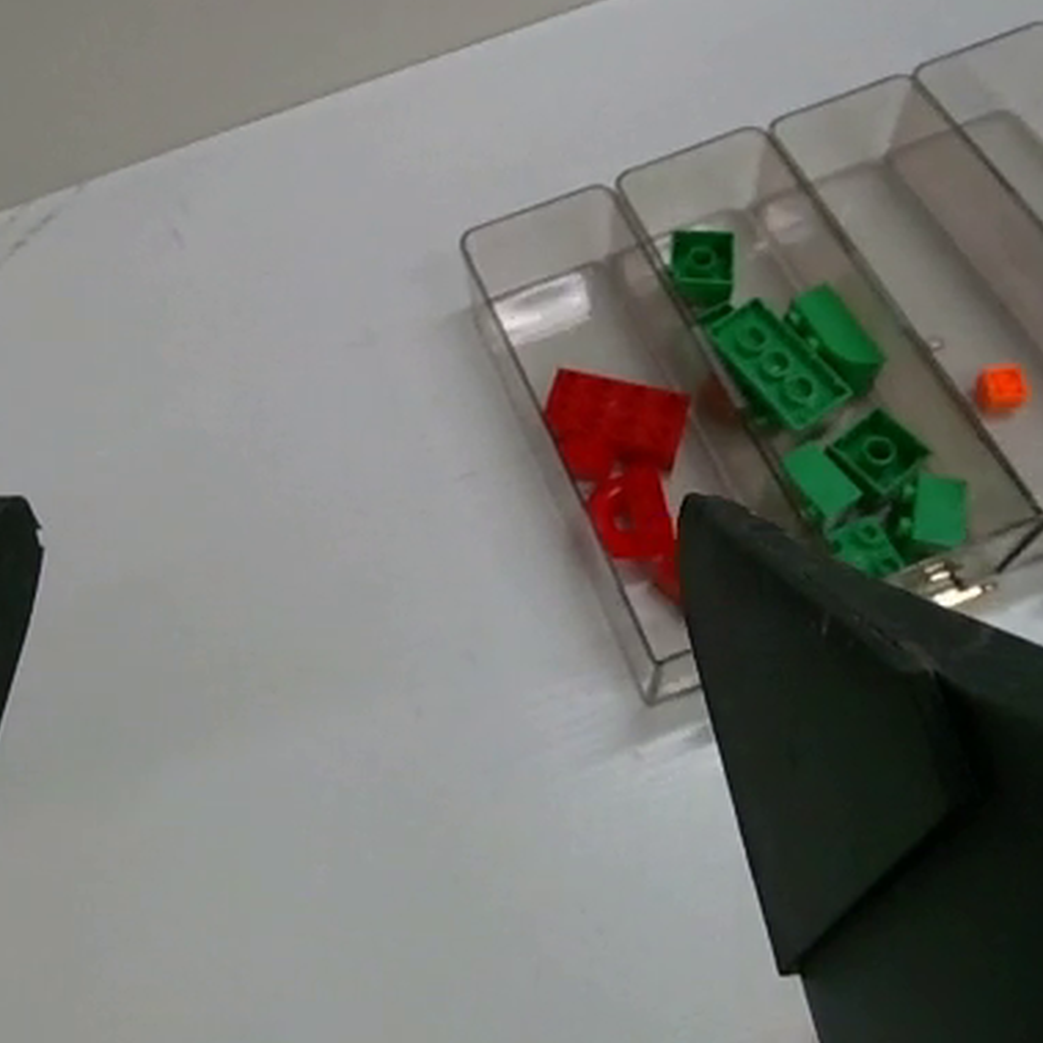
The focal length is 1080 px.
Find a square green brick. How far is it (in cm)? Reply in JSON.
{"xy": [826, 488], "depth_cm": 45.2}
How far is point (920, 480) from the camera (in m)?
0.448
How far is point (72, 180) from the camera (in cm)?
64.8
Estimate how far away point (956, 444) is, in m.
0.449
